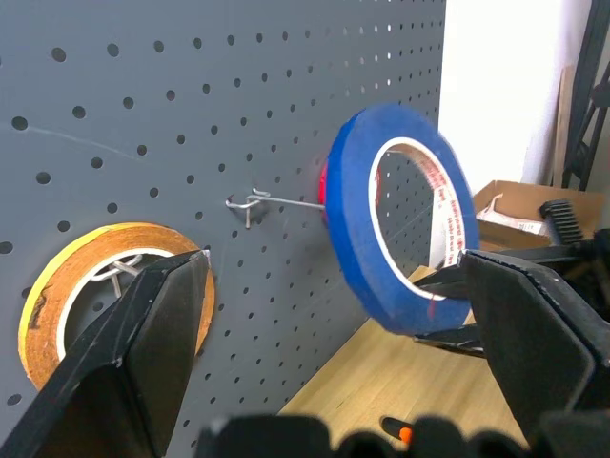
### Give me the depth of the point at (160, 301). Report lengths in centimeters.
7.3 cm.

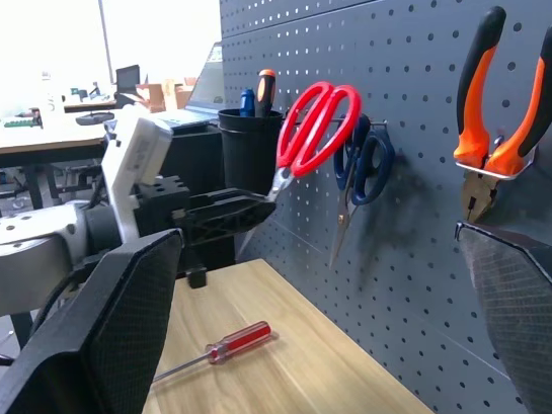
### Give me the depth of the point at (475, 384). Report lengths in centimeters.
34.3 cm.

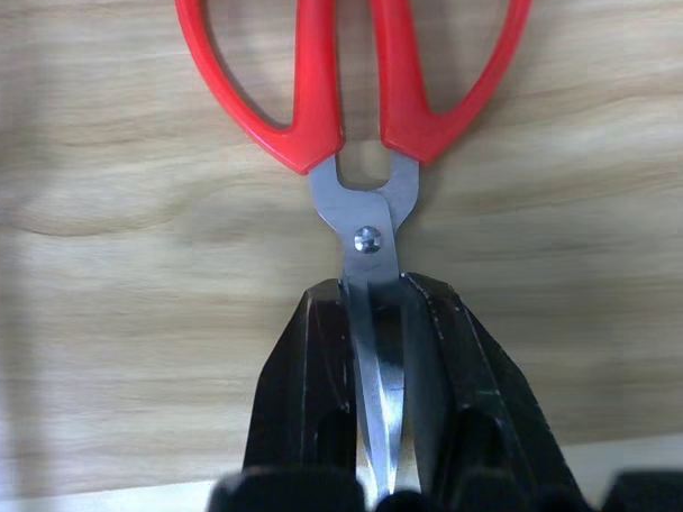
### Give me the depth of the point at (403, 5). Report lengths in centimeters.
10.7 cm.

